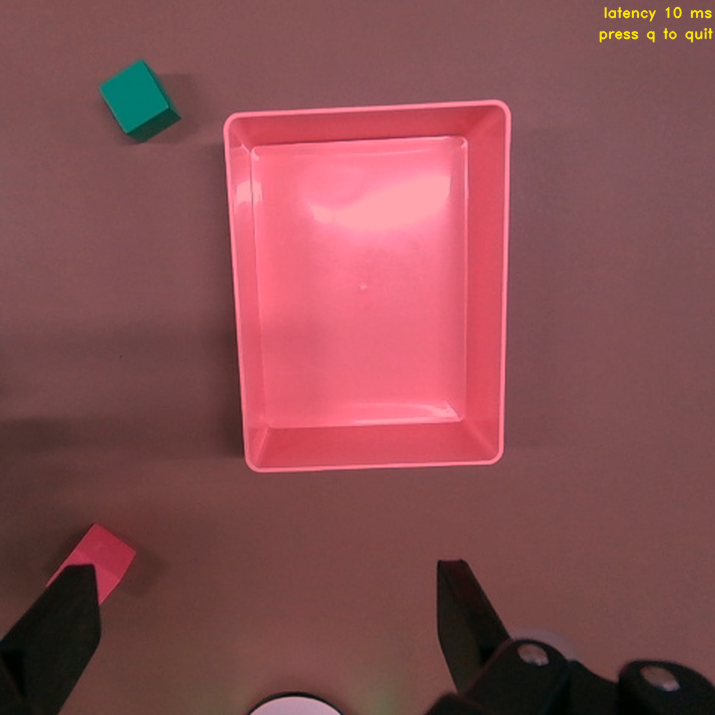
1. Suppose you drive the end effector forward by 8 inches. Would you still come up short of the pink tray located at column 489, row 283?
yes
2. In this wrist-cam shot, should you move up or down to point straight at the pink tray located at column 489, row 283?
up
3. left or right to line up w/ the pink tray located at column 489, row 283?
right
